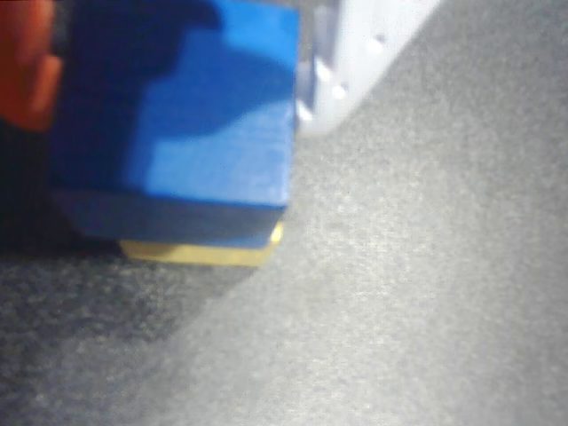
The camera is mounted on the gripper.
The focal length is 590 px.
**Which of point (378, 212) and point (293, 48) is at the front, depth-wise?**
Point (293, 48).

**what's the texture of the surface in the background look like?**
grainy, speckled grey

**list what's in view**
A blue block, a yellow block mostly hidden under it, an orange part at the left edge, a white piece at the top and a grey surface.

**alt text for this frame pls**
Blurry close-up of a blue block above a yellow one, between an orange part and a white piece, over a grey surface.

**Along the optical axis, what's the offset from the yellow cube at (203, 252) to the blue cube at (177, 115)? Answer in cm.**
About -3.9 centimetres.

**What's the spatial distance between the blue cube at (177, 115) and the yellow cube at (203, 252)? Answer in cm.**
About 4.4 centimetres.

